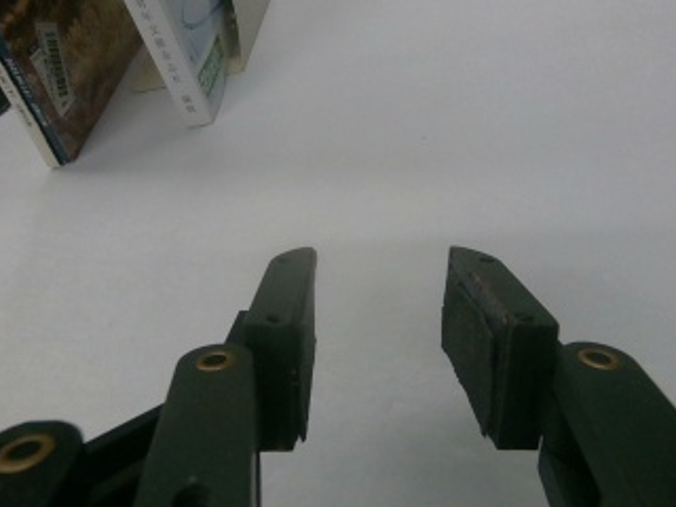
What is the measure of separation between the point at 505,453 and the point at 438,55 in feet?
0.66

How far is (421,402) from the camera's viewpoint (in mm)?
135

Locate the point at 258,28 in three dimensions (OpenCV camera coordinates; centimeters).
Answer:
(-5.5, -15.7, 31.9)

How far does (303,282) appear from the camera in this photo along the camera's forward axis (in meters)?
0.09

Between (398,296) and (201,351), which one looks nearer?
(201,351)

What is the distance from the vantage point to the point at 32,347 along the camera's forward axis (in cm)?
18.6

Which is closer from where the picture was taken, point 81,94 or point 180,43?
point 180,43

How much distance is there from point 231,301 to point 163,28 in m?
0.14

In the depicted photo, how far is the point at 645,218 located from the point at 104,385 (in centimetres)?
19.8

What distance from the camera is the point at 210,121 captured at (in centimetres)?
25.7

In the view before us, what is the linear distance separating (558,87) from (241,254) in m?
0.16

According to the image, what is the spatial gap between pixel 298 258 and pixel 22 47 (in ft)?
0.72

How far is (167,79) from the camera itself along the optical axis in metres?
0.24

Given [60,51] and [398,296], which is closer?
[398,296]

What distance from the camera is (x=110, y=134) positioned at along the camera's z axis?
27.9 centimetres

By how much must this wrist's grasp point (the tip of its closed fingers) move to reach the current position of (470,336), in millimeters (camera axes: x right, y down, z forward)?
(15, 9, -27)

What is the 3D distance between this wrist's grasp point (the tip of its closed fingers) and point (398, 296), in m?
0.05

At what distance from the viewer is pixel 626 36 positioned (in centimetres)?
21.6

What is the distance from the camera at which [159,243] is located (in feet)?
0.68

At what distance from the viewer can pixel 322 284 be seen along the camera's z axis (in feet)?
0.56

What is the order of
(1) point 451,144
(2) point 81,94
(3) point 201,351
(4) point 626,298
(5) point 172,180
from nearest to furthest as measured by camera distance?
(3) point 201,351, (4) point 626,298, (1) point 451,144, (5) point 172,180, (2) point 81,94

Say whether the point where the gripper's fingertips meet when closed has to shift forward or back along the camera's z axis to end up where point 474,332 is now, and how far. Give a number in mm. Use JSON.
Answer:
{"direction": "back", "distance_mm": 29}

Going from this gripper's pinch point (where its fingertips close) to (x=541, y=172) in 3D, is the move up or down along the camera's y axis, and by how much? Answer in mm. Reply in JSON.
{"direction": "up", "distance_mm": 38}

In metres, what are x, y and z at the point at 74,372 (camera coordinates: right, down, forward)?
(-0.099, 0.045, 0.172)

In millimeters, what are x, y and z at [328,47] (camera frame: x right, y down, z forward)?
(-6, -127, 281)

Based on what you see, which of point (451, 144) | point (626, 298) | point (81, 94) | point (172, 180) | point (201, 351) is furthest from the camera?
point (81, 94)

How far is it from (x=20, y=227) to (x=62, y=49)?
0.10 m
